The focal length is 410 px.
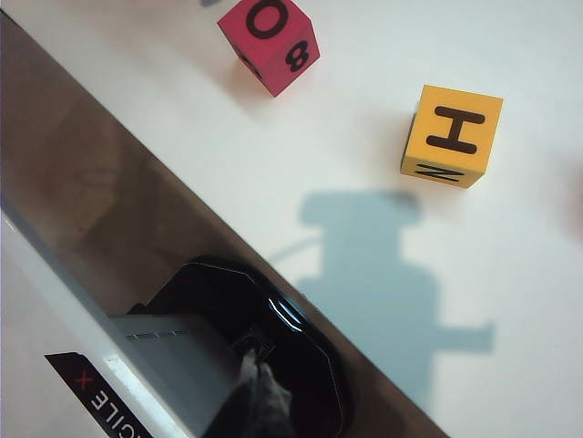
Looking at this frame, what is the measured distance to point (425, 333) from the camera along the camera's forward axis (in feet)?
0.979

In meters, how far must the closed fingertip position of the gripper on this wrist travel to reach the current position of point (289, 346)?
0.902

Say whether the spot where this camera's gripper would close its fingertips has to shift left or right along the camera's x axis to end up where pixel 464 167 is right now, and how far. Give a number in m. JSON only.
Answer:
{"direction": "right", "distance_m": 0.114}

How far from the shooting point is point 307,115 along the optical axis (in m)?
0.328

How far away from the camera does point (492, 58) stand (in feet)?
1.015

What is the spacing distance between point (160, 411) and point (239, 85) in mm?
260

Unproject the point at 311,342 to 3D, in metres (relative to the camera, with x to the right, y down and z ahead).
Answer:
(0.035, 0.286, 0.950)

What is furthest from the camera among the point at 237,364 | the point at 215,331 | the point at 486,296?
the point at 215,331

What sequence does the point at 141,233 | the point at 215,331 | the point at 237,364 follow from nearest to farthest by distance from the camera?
the point at 237,364
the point at 215,331
the point at 141,233

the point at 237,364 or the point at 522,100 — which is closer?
the point at 522,100

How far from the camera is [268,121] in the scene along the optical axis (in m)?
0.333

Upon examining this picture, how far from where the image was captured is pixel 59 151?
4.096ft

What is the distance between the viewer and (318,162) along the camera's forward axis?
1.060 ft

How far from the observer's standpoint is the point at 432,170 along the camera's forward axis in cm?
28.3

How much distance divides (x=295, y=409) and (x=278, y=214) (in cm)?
74.9

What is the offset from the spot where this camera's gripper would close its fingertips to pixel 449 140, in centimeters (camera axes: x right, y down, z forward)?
(10.5, -8.6, 16.6)

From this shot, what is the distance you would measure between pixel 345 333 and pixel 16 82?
143.9 centimetres

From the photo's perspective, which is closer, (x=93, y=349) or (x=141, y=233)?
(x=93, y=349)

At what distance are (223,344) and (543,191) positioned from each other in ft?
2.626

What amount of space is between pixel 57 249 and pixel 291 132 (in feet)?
3.746

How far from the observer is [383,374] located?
0.989ft

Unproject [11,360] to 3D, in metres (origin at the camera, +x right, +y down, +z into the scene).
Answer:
(-0.242, 0.121, 0.351)

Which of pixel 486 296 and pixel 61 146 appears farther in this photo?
pixel 61 146

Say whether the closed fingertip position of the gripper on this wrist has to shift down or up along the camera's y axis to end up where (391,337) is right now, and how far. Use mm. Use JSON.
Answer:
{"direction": "down", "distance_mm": 50}

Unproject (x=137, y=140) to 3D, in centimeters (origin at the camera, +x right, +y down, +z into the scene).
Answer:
(-13.6, -6.6, 35.5)

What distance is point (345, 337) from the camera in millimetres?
308

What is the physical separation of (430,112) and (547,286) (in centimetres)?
14.6
